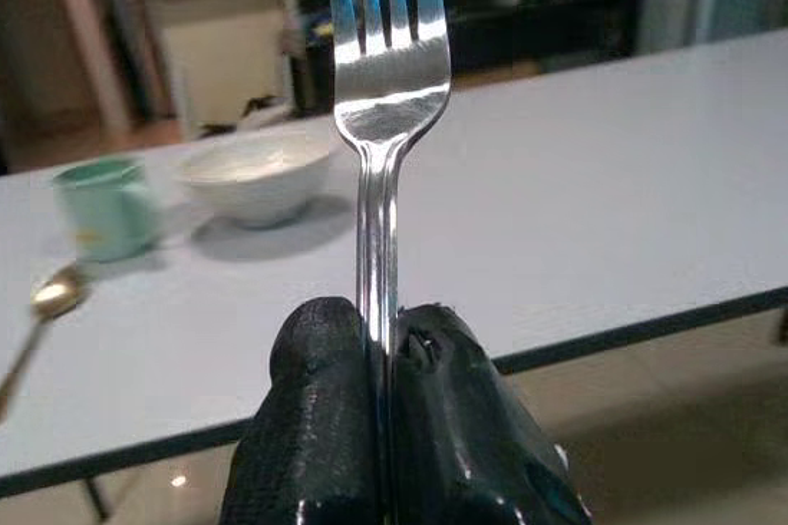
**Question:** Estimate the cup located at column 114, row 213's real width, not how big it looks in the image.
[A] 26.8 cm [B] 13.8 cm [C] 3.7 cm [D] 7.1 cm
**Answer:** [D] 7.1 cm

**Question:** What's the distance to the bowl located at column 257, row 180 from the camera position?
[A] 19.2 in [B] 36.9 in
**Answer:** [A] 19.2 in

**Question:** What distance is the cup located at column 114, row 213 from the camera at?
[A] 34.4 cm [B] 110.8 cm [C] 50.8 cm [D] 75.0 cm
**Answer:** [C] 50.8 cm

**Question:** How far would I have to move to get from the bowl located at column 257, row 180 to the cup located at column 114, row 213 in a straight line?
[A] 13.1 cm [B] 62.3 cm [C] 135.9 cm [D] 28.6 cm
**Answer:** [A] 13.1 cm

